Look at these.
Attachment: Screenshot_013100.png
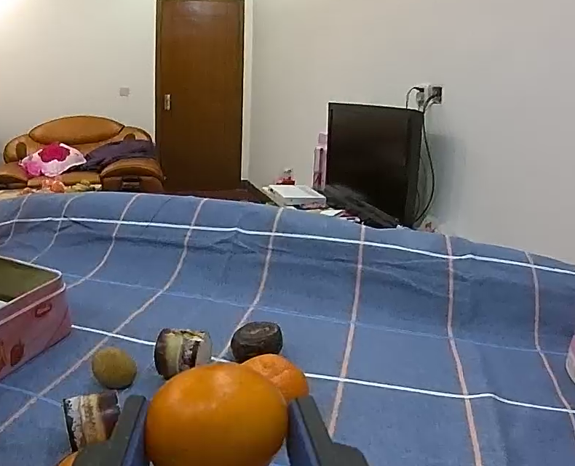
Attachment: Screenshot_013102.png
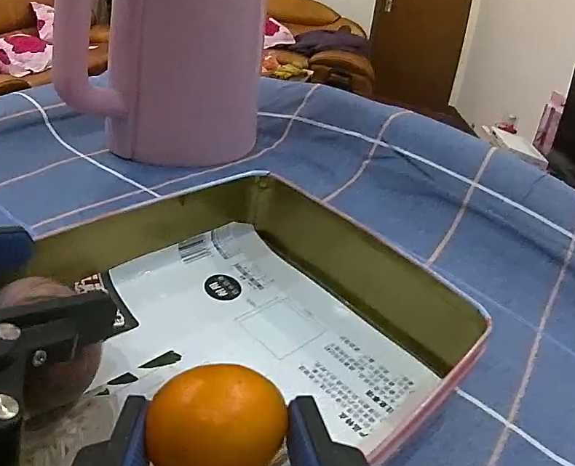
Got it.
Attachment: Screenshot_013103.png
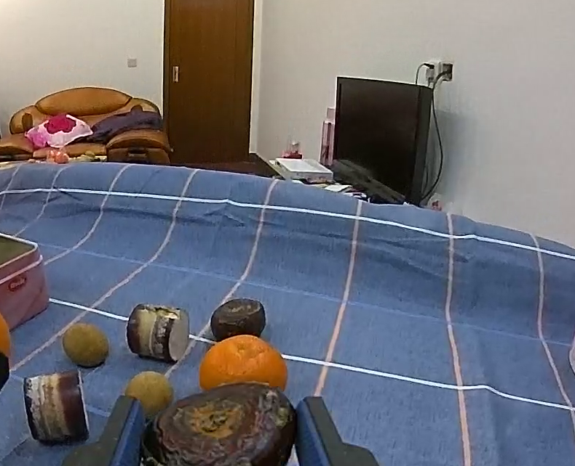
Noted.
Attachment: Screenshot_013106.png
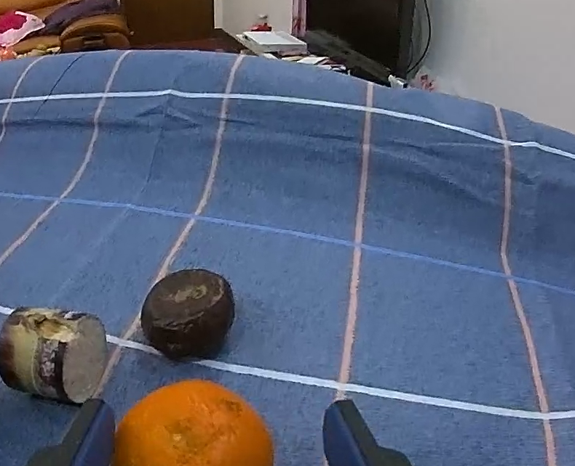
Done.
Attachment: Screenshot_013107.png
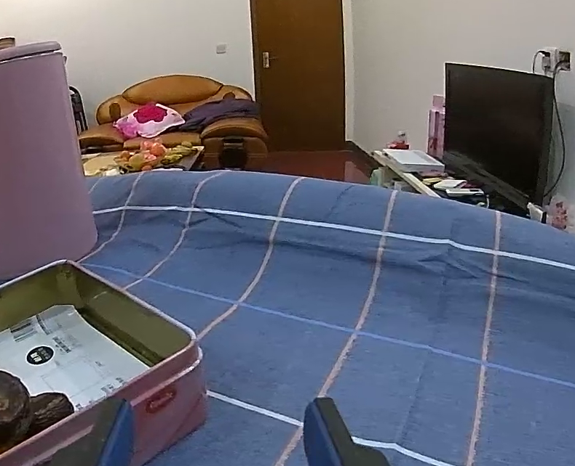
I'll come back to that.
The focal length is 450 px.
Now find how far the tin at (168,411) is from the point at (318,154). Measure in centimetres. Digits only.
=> 433.4
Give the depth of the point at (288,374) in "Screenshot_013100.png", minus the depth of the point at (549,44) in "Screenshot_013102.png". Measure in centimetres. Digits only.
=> -201.7
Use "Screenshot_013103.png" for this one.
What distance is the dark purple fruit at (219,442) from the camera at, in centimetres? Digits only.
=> 9.9
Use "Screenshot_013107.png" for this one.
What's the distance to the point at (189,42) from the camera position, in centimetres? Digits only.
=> 393.8
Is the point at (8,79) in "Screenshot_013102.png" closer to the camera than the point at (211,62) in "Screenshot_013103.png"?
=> Yep.
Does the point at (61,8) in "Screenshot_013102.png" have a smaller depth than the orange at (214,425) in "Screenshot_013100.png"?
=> Nope.
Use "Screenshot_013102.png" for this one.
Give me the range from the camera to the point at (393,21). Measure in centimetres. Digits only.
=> 383.2
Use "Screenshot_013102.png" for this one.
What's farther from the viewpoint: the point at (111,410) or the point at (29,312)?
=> point at (111,410)
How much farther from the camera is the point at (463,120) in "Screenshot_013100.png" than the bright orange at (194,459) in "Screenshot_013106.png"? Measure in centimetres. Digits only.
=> 141.0
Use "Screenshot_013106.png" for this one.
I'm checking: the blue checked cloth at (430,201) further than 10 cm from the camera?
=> Yep.
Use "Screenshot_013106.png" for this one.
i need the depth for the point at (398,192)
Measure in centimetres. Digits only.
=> 25.4
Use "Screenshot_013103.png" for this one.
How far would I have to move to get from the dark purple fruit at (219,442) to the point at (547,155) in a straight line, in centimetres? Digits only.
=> 132.7
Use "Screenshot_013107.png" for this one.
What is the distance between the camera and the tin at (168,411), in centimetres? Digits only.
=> 18.8
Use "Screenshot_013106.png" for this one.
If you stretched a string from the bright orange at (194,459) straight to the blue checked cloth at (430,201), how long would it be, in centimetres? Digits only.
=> 20.0
